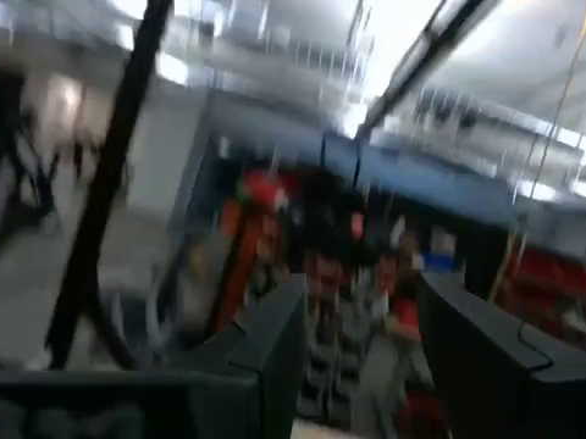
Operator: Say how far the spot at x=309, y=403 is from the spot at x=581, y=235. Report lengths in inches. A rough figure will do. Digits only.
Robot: 169
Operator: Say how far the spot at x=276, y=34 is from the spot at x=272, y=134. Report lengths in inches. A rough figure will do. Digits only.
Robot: 44
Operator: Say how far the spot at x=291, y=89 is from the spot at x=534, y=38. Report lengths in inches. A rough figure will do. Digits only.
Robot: 91
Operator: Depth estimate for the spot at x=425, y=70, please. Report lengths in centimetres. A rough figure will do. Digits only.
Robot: 313
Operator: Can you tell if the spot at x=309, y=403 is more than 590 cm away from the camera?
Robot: no
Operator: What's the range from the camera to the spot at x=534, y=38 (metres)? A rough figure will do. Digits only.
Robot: 2.97
